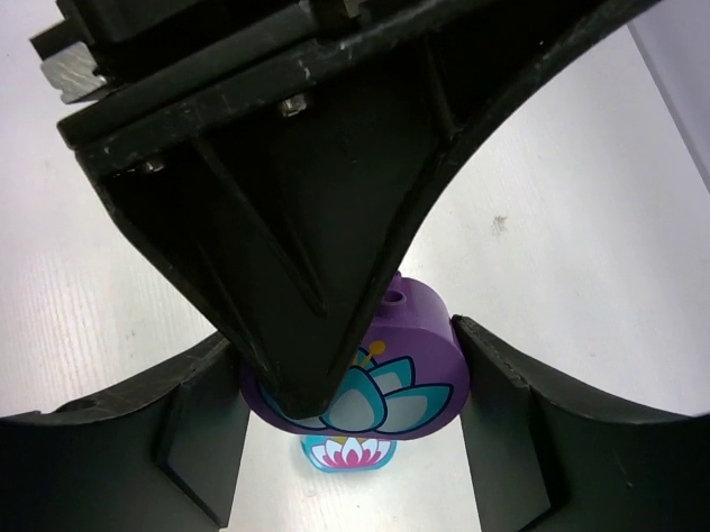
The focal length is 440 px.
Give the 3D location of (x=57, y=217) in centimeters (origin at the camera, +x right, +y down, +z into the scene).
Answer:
(-22.0, -3.6, 32.4)

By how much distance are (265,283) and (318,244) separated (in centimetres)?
1.6

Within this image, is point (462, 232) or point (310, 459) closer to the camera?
point (310, 459)

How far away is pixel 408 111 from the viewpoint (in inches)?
3.00

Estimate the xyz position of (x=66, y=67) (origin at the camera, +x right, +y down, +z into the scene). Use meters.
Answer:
(-0.045, -0.031, 0.068)

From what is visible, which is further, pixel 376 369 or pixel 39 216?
pixel 39 216

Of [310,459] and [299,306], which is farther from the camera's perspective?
[310,459]

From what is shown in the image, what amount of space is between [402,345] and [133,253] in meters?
0.28

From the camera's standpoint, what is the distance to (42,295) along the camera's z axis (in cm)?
30.8

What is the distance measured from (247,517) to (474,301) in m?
0.24

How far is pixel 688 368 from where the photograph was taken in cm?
40.1

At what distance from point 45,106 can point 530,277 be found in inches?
16.77

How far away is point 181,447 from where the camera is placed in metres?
0.09

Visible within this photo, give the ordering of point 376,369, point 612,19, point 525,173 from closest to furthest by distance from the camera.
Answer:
point 612,19
point 376,369
point 525,173

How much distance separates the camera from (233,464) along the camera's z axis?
118 mm

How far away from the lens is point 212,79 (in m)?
0.07

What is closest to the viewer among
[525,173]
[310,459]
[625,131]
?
[310,459]

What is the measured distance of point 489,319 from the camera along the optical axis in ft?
1.22

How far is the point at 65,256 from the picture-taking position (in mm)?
318

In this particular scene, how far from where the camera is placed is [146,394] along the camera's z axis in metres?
0.08

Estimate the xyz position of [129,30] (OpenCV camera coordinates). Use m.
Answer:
(-0.035, -0.036, 0.067)

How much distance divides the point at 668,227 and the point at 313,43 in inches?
19.56

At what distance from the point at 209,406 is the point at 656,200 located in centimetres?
49.6
